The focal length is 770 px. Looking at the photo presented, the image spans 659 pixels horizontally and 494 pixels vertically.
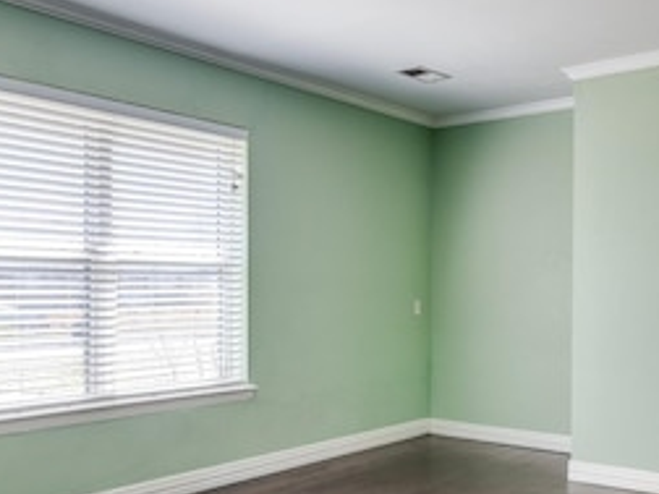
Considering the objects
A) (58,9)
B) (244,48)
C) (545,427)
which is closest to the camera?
(58,9)

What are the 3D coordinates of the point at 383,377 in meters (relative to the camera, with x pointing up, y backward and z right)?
(-1.05, -6.09, 0.42)

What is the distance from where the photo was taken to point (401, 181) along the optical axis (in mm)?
6358

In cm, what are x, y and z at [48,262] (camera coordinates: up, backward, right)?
(-9, -388, -143)

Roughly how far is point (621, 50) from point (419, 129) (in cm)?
208

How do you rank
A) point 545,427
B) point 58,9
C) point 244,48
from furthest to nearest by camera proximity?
point 545,427 > point 244,48 > point 58,9

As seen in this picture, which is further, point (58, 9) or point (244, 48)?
point (244, 48)

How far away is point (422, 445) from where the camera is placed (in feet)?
19.9

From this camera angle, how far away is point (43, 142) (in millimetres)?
3909

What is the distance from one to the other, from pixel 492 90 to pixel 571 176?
90cm

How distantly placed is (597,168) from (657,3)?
1.29 meters

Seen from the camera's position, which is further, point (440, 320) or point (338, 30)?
point (440, 320)

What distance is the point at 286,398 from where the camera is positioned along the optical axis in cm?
524

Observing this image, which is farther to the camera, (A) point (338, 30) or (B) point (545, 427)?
(B) point (545, 427)

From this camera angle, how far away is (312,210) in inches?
217

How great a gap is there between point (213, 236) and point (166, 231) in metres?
0.38

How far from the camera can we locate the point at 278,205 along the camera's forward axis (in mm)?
5259

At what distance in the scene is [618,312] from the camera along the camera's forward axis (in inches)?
194

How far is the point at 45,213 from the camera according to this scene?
3.89 m

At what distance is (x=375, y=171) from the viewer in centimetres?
607

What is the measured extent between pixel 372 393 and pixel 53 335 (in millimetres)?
2815

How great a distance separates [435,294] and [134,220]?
3.09m

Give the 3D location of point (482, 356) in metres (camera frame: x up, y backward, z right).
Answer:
(-0.91, -6.32, 1.25)
